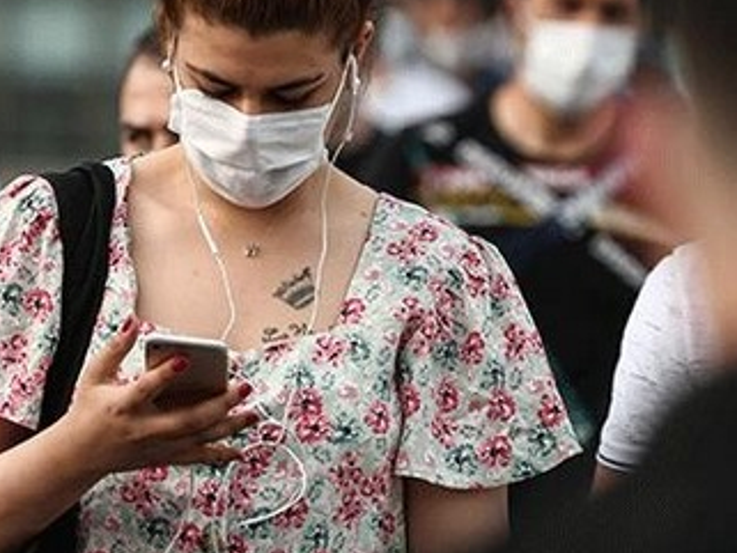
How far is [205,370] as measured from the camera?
23.6 ft

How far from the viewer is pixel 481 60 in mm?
29463

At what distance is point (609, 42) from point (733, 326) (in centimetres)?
1153

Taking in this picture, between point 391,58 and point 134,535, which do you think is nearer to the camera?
point 134,535

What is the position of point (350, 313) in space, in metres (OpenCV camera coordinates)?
(-0.02, 0.04, 7.80)

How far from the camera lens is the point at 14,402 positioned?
300 inches

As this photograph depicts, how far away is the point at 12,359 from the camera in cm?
764

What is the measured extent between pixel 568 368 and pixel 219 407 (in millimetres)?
5408

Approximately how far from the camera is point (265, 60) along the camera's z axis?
7.90 metres

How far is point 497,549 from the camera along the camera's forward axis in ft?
11.4

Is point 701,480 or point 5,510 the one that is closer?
point 701,480

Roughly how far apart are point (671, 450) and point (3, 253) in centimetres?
429

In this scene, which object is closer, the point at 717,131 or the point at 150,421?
the point at 717,131

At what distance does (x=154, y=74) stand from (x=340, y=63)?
149 inches

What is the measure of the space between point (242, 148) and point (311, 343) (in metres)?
0.27

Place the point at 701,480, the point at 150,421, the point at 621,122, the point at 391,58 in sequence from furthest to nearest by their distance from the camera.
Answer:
1. the point at 391,58
2. the point at 621,122
3. the point at 150,421
4. the point at 701,480

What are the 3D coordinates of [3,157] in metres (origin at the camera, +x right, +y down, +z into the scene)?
(-2.96, -0.97, 58.55)

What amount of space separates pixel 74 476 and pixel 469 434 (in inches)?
23.9

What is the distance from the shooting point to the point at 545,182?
45.7 ft

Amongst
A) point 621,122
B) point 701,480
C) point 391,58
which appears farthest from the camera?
point 391,58

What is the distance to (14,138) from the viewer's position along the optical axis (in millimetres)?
58831

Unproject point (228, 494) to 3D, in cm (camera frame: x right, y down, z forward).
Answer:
(-15, 23, 759)

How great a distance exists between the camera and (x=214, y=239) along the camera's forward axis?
7.96 metres
